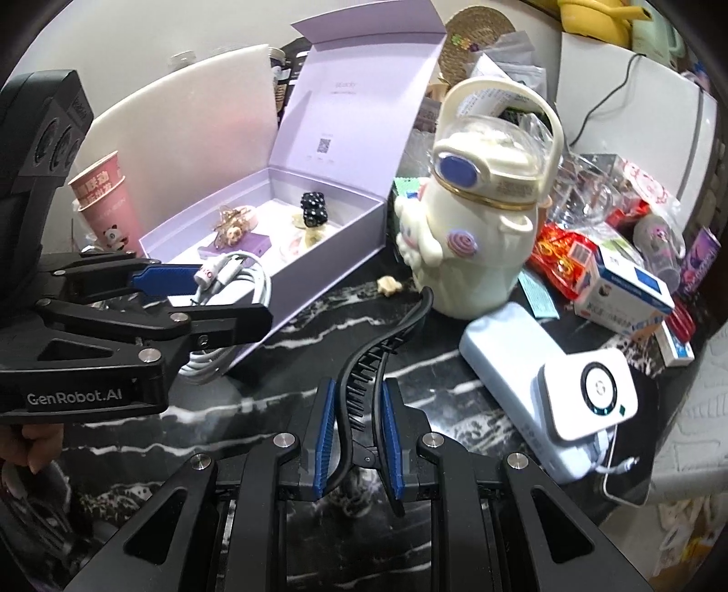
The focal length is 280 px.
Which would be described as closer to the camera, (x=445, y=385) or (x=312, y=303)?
(x=445, y=385)

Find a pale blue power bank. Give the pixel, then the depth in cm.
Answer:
(505, 346), 19.1 cm

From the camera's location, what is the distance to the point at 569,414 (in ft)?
0.434

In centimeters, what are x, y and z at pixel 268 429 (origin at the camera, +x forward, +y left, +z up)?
(18.7, 6.7, -8.7)

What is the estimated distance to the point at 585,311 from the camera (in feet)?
0.760

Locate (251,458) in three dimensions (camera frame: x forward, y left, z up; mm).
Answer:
(65, 29, -41)

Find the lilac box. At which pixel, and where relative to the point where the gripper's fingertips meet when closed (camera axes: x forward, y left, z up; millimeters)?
[328, 283], offset (144, 31, 64)

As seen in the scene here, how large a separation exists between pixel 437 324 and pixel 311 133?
28.4cm

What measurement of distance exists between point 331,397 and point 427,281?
153 millimetres

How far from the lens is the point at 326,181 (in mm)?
311

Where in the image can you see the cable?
[246, 278]

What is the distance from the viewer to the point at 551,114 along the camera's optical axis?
0.111 meters

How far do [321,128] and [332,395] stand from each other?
0.330 m

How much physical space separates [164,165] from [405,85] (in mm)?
337

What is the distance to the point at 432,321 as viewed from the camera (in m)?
0.246

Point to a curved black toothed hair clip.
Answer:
[387, 337]

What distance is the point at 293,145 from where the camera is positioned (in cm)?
33.2

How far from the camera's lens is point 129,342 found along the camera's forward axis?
7.2 centimetres

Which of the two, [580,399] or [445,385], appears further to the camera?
[445,385]

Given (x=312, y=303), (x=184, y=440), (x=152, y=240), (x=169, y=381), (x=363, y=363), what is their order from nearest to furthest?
(x=169, y=381) → (x=363, y=363) → (x=184, y=440) → (x=312, y=303) → (x=152, y=240)

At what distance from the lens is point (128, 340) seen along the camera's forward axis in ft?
0.235
